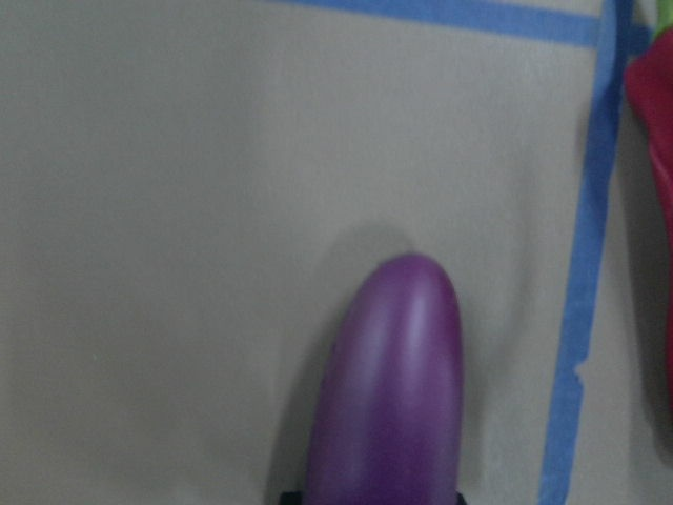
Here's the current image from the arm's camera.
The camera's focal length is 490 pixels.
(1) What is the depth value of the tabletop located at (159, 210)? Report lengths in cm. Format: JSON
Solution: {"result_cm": 15.1}
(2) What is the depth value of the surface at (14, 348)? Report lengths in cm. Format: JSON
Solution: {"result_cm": 15.1}
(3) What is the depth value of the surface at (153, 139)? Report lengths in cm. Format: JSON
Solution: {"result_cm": 15.1}
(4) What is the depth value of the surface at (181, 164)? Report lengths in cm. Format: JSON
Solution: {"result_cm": 15.2}
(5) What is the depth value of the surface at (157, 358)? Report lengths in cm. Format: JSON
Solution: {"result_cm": 15.1}
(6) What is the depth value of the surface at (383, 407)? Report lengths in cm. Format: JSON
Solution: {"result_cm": 12.4}
